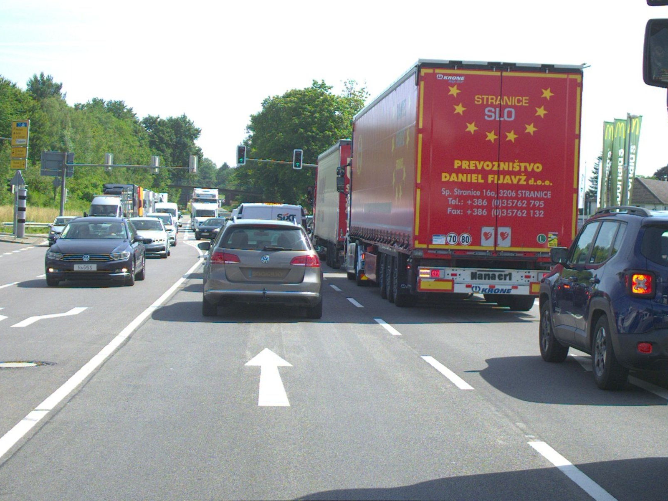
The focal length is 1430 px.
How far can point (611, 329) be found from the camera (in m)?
12.8

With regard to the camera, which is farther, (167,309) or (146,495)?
(167,309)

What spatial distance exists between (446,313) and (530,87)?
3.78m

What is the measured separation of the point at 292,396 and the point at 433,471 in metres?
3.47

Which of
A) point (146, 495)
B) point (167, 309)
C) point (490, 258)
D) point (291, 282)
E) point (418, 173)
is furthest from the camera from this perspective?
point (490, 258)

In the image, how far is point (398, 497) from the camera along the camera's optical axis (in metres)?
7.74

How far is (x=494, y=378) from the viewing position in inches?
535

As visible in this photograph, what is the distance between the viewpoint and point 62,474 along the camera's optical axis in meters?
8.35

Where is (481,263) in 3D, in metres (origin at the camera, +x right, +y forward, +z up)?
(2.67, 25.85, -0.23)

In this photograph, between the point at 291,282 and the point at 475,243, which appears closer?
the point at 291,282

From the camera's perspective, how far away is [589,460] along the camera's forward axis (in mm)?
9019

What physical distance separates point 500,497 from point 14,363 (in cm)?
745

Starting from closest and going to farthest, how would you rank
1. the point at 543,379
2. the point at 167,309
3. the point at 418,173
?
the point at 543,379 < the point at 167,309 < the point at 418,173

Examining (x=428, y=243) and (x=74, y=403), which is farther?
(x=428, y=243)

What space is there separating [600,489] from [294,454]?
2.04 m

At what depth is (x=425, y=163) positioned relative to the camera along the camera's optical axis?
864 inches

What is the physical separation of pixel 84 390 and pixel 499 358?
519 centimetres

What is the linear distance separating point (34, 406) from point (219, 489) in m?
3.62

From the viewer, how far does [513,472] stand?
28.2ft

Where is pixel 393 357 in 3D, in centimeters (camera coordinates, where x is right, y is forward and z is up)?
(64, 1543, -114)

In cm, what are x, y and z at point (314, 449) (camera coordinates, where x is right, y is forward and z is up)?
(-13, 921, -127)

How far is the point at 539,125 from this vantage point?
2207 centimetres

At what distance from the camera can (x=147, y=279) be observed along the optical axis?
30702 mm
